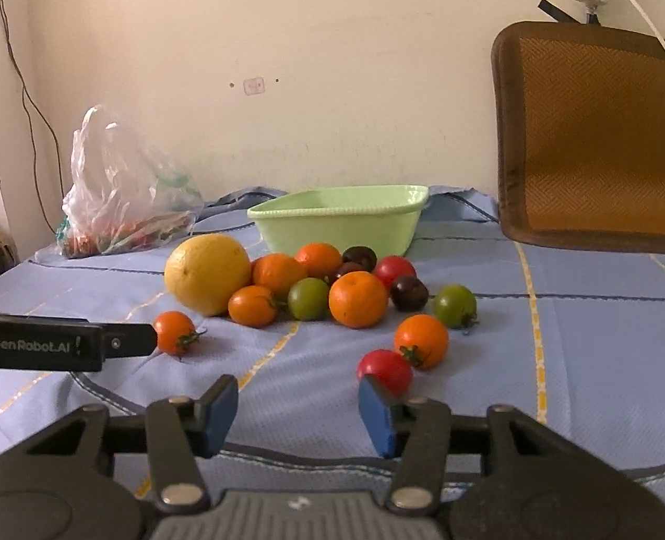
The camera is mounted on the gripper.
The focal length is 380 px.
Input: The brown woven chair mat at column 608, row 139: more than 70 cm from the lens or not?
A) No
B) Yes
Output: A) No
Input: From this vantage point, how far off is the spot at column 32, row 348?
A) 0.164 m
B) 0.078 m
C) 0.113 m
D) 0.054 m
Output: C) 0.113 m
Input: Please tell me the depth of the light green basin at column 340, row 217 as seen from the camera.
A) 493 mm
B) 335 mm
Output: B) 335 mm
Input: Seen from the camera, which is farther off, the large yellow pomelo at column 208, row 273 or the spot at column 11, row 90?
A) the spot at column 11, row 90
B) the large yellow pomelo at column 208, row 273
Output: A) the spot at column 11, row 90
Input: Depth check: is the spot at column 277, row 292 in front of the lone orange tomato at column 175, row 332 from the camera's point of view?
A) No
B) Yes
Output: A) No
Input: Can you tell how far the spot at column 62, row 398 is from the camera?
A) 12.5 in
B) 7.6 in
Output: B) 7.6 in
